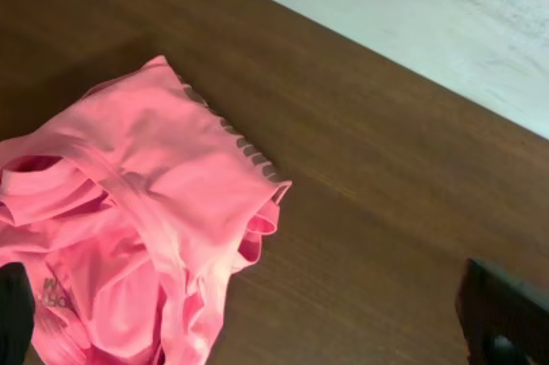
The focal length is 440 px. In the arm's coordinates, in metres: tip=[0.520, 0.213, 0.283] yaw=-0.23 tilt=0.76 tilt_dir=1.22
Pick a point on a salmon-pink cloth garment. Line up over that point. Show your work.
Salmon-pink cloth garment: at (126, 200)
Spot straight below the gripper: (210, 268)
Gap right in the picture ~ -0.062 m
Gap up in the picture ~ 0.047 m
Picture right, in the arm's axes = (cos(yaw), sin(yaw)) = (cos(-0.23), sin(-0.23)) = (0.974, -0.228)
Picture up, in the arm's axes = (-sin(yaw), cos(yaw)) = (0.228, 0.974)
Move = gap right * picture right + gap up * picture up = -0.062 * (0.974, -0.228) + 0.047 * (0.228, 0.974) = (-0.050, 0.060) m
New position = tip + move = (0.520, 0.213) + (-0.050, 0.060) = (0.470, 0.273) m
Length of the move = sqrt((-0.050)**2 + 0.060**2) = 0.078 m
Lined up to begin with (within 0.02 m)? 0.078 >= 0.02, so no
